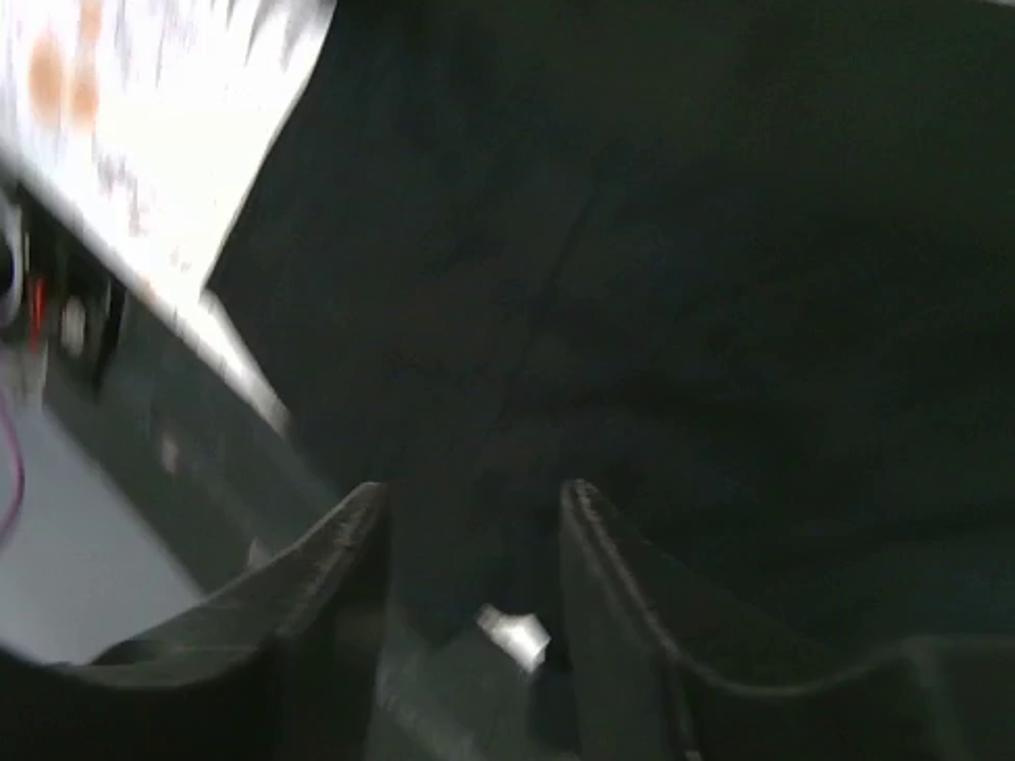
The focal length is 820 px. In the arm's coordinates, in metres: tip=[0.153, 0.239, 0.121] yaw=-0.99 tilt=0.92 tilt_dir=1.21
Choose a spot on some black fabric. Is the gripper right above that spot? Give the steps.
Black fabric: pixel (758, 246)
Where the gripper would land: (705, 415)
Error right in the picture ≈ 0.013 m
Error up in the picture ≈ 0.047 m
Picture right, in the arm's axes = (cos(yaw), sin(yaw)) = (cos(-0.99), sin(-0.99)) = (0.549, -0.836)
Picture up, in the arm's axes = (-sin(yaw), cos(yaw)) = (0.836, 0.549)
Move = error right * picture right + error up * picture up = 0.013 * (0.549, -0.836) + 0.047 * (0.836, 0.549) = (0.046, 0.015) m
New position = tip + move = (0.153, 0.239) + (0.046, 0.015) = (0.199, 0.254) m
Distance to move = sqrt(0.046^2 + 0.015^2) = 0.048 m
Lined up (within 0.02 m)? 0.048 >= 0.02, so no
